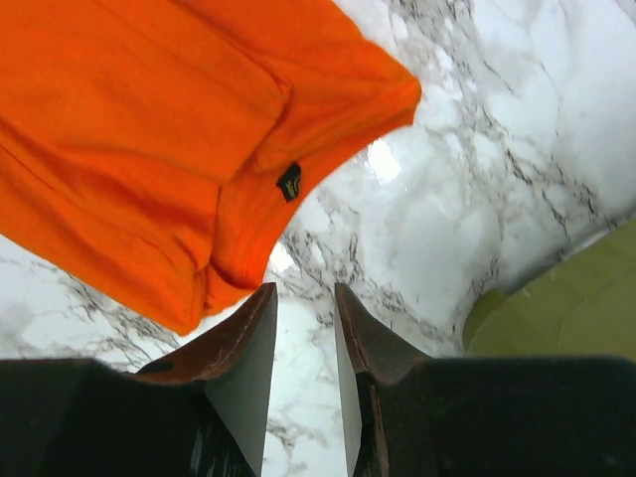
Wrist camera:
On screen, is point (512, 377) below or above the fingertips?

below

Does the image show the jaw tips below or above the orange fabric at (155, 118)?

below

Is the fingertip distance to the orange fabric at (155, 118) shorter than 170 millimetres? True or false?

true

